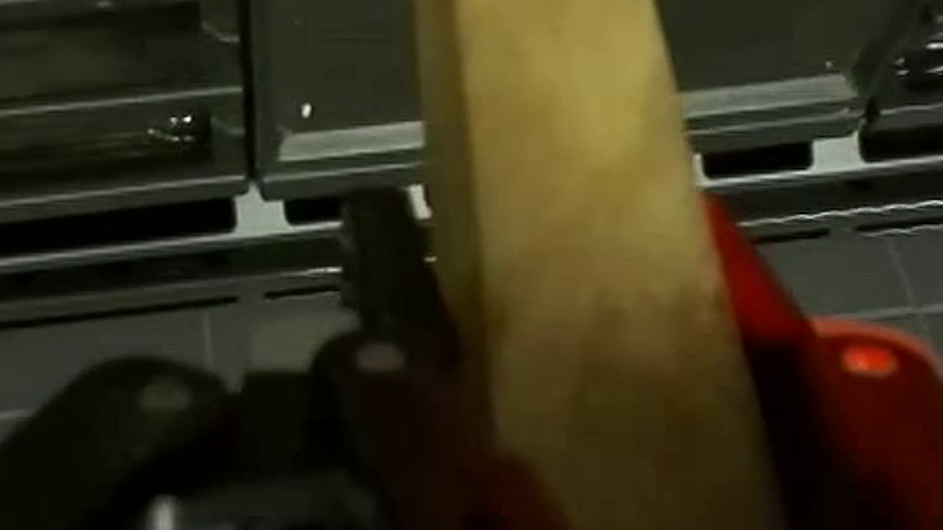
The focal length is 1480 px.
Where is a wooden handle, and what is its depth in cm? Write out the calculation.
Location: (559, 83)
Endpoints: (430, 203), (688, 140)
Size in pixels = sqrt((688 - 430)^2 + (203 - 140)^2) = 266 px
Real size: about 2.8 cm
Depth = focal length * real size / size in pixels = 1480 * 2.8 / 266 = 15.6 cm
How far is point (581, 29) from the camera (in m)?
0.171
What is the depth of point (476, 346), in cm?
14.4
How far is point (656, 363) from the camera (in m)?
0.140
